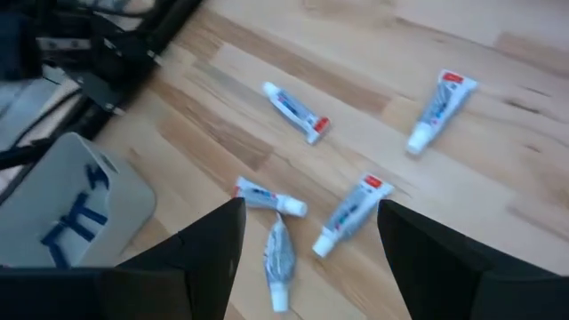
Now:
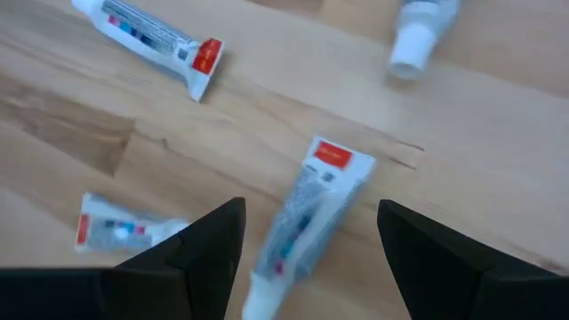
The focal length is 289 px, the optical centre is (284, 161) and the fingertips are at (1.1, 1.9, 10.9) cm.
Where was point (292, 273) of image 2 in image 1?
[342, 231]
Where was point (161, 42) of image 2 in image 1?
[301, 113]
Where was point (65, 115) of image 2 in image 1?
[239, 137]
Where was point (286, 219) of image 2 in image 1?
[345, 205]
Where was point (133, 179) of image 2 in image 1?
[266, 175]
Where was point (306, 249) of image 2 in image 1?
[352, 222]
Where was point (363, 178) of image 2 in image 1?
[386, 194]
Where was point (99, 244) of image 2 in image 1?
[248, 199]
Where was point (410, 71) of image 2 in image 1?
[415, 150]
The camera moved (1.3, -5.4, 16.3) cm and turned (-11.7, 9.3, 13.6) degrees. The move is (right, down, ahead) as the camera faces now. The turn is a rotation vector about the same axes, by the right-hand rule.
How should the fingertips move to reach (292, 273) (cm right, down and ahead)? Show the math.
Same point in image 1: (342, 231)
Lens distortion: small
With the camera's turn undone = (342, 231) rotated by (11.7, -9.3, -13.6) degrees = (301, 161)
Parallax in y = 161 - 273 = -112 px
Pixels from centre = 161 - 161 = 0 px
Depth = (focal length * move down - pixels from centre * move ahead) / parallax = (289 * (-5.4) - 0 * 16.3) / (-112) = (-1560.6 - 0) / (-112) = -1560.6 / (-112) = 13.9 cm
Right of the camera = (x - centre x) * depth / focal length = (292 - 284) * 13.9 / 289 = 0.4 cm
Down from the camera = (y - centre y) * depth / focal length = (273 - 161) * 13.9 / 289 = 5.4 cm
Offset = (right, down, depth) - fingertips = (0.4, 5.4, 13.9) - (1.1, 1.9, 10.9) = (-0.7, 3.5, 3.0) cm
Between the fingers? no
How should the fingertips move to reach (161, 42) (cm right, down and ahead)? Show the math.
Same point in image 1: (301, 113)
Lens distortion: small
With the camera's turn undone = (301, 113) rotated by (11.7, -9.3, -13.6) degrees = (234, 52)
Parallax in x = 234 - 161 = 73 px
Pixels from centre = 234 - 284 = -50 px
Depth = (focal length * move right - pixels from centre * move ahead) / parallax = (289 * 1.3 - (-50) * 16.3) / 73 = (375.7 - (-815)) / 73 = 1190.7 / 73 = 16.3 cm
Right of the camera = (x - centre x) * depth / focal length = (161 - 284) * 16.3 / 289 = -6.9 cm
Down from the camera = (y - centre y) * depth / focal length = (42 - 161) * 16.3 / 289 = -6.7 cm
Offset = (right, down, depth) - fingertips = (-6.9, -6.7, 16.3) - (1.1, 1.9, 10.9) = (-8.0, -8.6, 5.4) cm
Between the fingers? no
